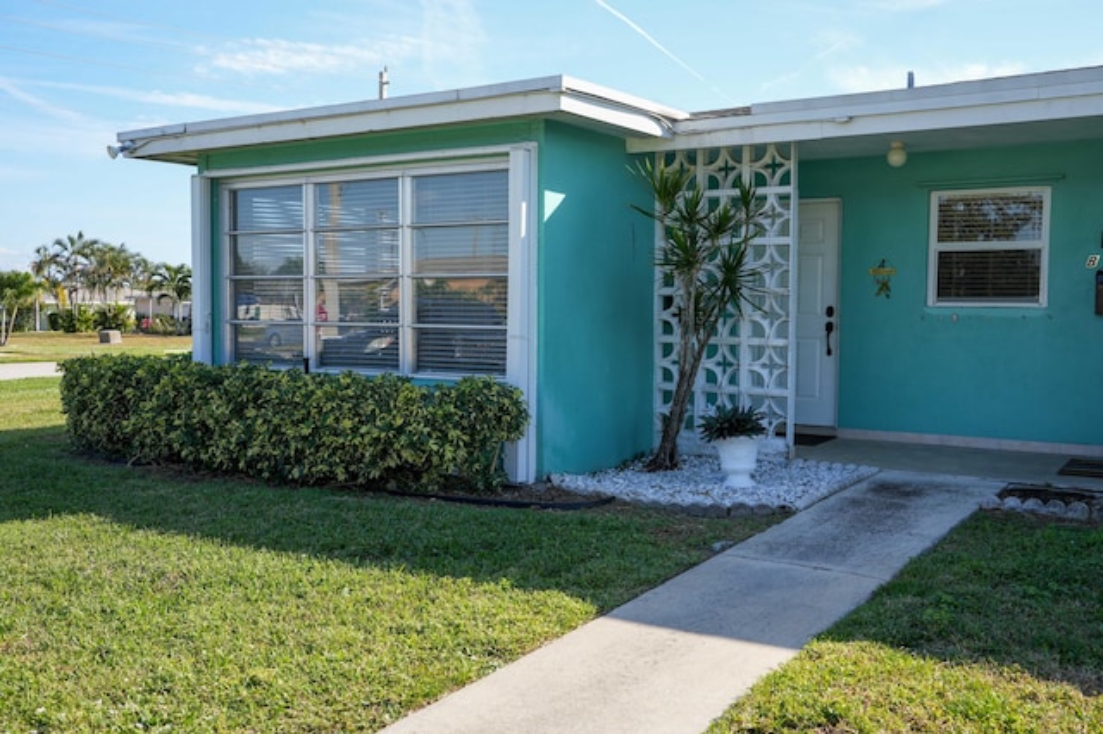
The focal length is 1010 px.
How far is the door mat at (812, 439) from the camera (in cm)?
918.8
